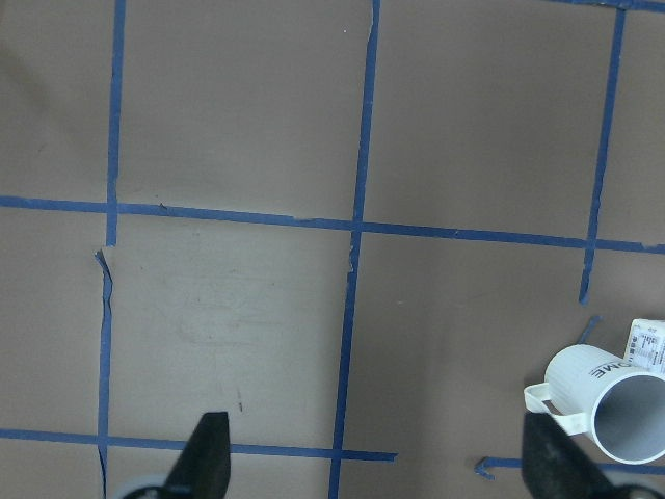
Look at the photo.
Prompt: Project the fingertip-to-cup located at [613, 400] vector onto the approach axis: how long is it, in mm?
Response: 308 mm

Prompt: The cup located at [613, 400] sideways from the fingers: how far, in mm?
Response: 262 mm to the right

